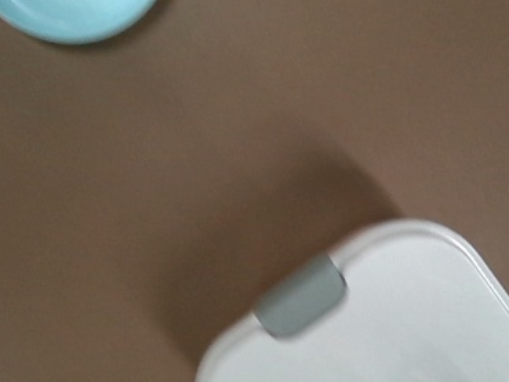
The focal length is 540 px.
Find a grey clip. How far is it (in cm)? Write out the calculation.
Position in the image: (300, 297)
Edges: (264, 327), (341, 271)
Apparent span = √((341 − 264)² + (327 − 271)²) = 95 px
True span ≈ 6.6 cm
Depth = focal length × true span ÷ apparent span = 540 × 6.6 ÷ 95 = 37.5 cm
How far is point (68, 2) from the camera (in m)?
0.47
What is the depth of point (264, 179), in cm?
51.2
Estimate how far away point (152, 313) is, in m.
0.53
